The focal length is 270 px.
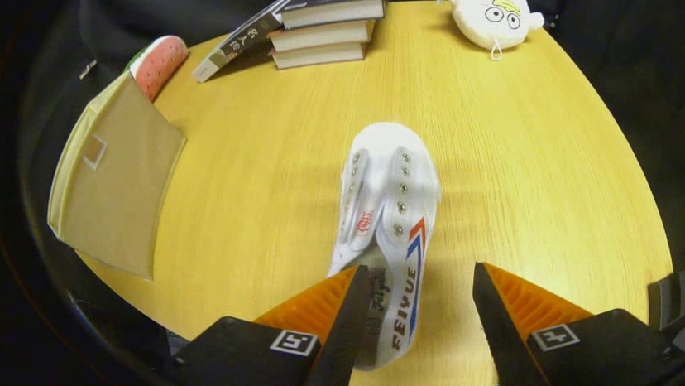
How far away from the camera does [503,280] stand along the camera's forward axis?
0.109 metres

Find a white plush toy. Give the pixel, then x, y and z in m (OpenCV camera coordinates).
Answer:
(493,12), at (0.205, -0.313, 0.271)

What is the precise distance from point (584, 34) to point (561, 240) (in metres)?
0.811

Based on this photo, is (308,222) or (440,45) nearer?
(308,222)

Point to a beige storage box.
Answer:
(112,185)

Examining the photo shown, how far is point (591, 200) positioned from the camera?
191 millimetres

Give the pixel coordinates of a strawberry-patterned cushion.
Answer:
(158,65)

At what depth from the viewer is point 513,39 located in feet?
0.950

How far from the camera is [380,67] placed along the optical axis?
0.369 metres

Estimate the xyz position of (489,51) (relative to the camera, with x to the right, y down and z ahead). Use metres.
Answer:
(0.224, -0.263, 0.334)

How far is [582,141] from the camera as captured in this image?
0.222m

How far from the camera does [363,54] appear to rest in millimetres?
386

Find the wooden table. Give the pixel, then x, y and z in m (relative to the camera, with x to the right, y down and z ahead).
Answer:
(547, 185), at (0.203, -0.003, 0.217)

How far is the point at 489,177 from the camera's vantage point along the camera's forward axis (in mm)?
242

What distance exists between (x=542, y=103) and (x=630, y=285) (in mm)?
284

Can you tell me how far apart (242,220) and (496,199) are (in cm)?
28.0

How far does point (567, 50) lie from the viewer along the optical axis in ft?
1.758

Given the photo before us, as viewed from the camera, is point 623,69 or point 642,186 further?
point 623,69

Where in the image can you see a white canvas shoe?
(386, 219)

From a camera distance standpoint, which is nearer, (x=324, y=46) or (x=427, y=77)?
(x=427, y=77)

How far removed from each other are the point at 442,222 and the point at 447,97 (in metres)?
0.191

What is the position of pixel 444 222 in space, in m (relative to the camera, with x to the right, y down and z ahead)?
(0.092, 0.033, 0.237)
